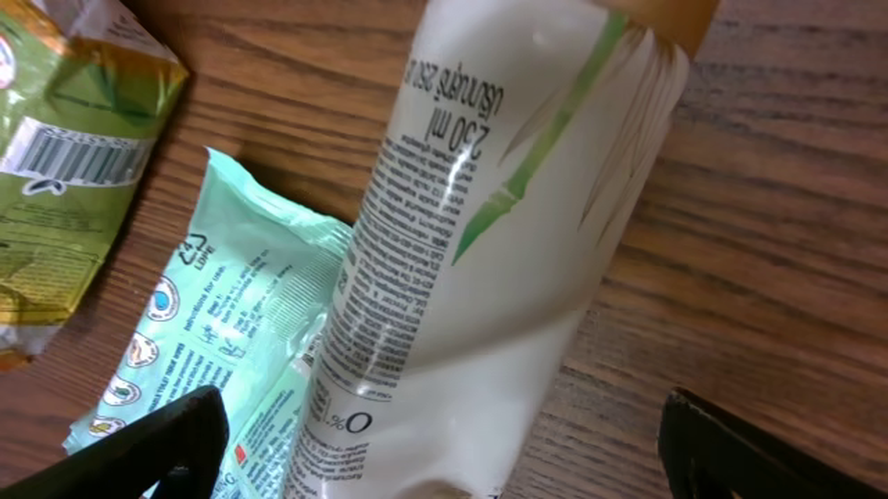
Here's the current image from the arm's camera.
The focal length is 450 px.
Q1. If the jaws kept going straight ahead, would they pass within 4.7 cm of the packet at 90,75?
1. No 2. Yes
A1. 1. No

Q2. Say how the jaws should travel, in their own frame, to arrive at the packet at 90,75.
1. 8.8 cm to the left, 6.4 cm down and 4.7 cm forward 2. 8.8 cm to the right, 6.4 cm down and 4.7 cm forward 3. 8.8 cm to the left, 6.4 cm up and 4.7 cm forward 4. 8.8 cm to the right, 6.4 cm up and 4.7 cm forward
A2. 3. 8.8 cm to the left, 6.4 cm up and 4.7 cm forward

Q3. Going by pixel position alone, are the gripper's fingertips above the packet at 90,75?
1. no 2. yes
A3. 1. no

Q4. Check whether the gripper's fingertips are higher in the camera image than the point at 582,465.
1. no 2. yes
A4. 2. yes

